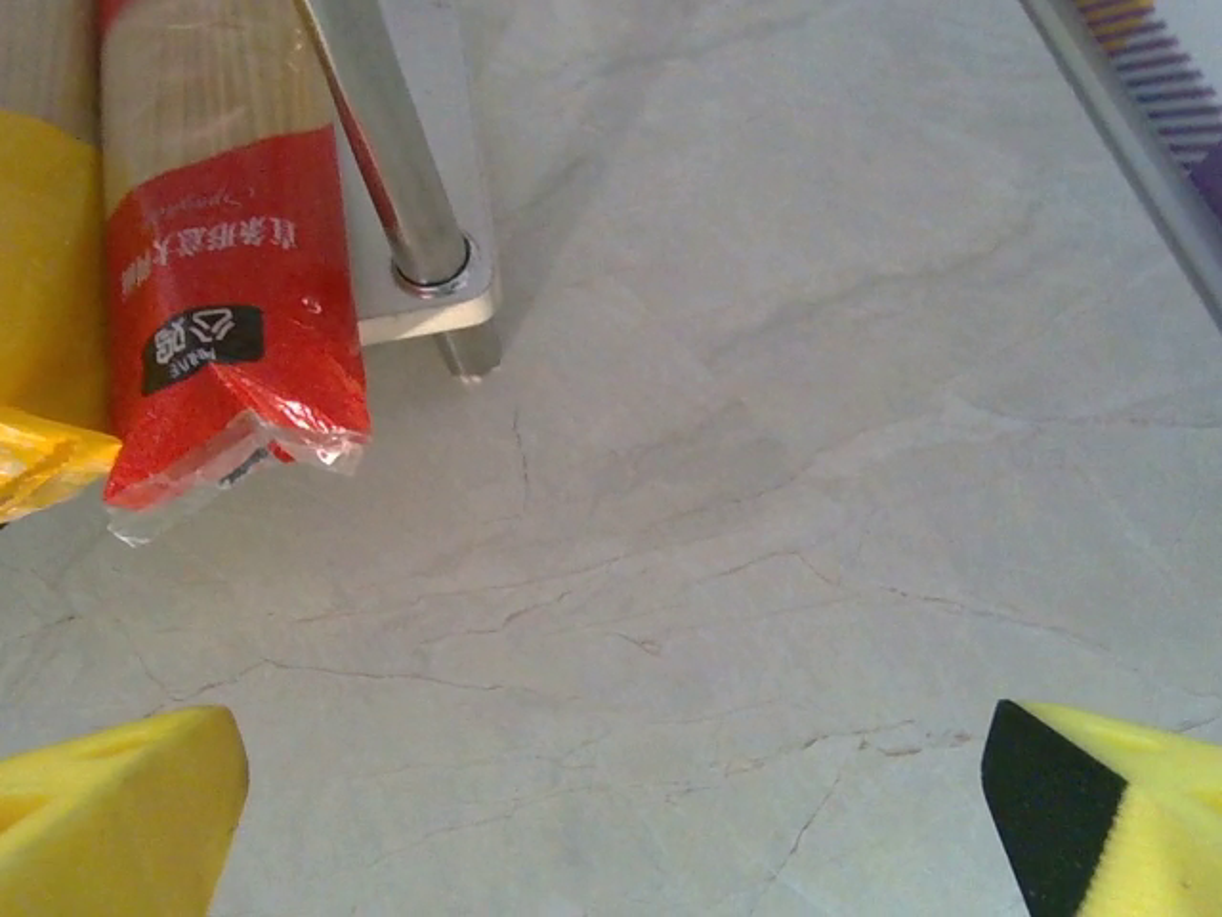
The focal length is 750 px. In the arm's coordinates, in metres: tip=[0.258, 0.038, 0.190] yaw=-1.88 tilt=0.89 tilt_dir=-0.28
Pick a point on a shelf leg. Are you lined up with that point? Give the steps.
Shelf leg: at (392, 172)
Spot straight below the gripper: (637, 784)
Gap right in the image: about -0.062 m
Gap up in the image: about 0.154 m
Image right, in the arm's axes = (cos(yaw), sin(yaw)) = (cos(-1.88), sin(-1.88)) = (-0.304, -0.953)
Image up, in the arm's axes = (-sin(yaw), cos(yaw)) = (0.953, -0.304)
Move = gap right * image right + gap up * image up = -0.062 * (-0.304, -0.953) + 0.154 * (0.953, -0.304) = (0.166, 0.012) m
Target = tip + move = (0.258, 0.038) + (0.166, 0.012) = (0.424, 0.050) m
Distance to move = sqrt(0.166^2 + 0.012^2) = 0.166 m
Lined up (within 0.02 m)? 0.166 >= 0.02, so no
